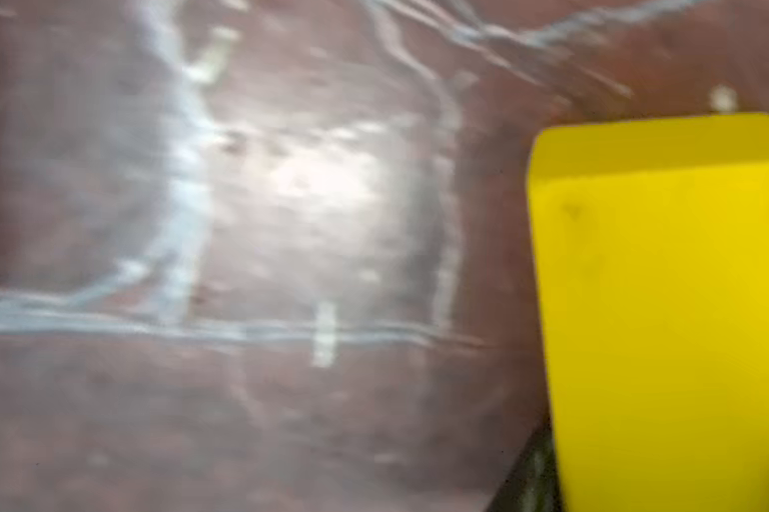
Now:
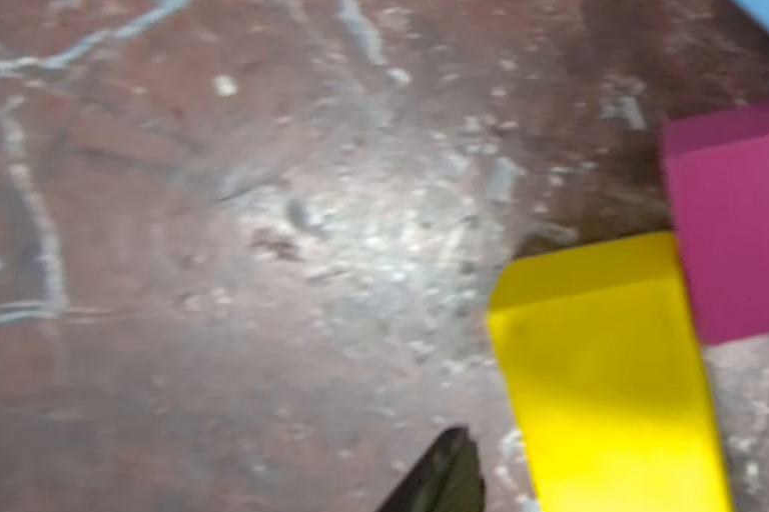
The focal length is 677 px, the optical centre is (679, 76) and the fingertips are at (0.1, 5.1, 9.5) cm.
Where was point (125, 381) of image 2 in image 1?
[489, 426]
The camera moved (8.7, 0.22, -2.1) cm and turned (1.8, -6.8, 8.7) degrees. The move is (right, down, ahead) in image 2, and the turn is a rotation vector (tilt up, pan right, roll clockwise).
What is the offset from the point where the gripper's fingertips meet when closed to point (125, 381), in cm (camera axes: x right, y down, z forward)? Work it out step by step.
Same point in image 1: (489, 426)
Lens distortion: small
Without the rotation = (489, 426) rotated by (-1.8, 6.8, -8.7) degrees = (626, 464)
Shift in x = 626 - 125 = 501 px
Pixels from centre = 626 - 679 = -53 px
Depth = (focal length · move right - pixels from centre · move ahead) / shift = (677 · 8.7 - (-53) · (-2.1)) / 501 = (5889.9 - 111.3) / 501 = 5778.6 / 501 = 11.5 cm
Right of the camera ≈ -9.4 cm
Down from the camera ≈ 4.9 cm
From the fingertips = (right, down, depth) - fingertips = (-9.4, 4.9, 11.5) - (0.1, 5.1, 9.5) = (-9.5, -0.2, 2.0) cm
Is that point where the fingertips would close? no
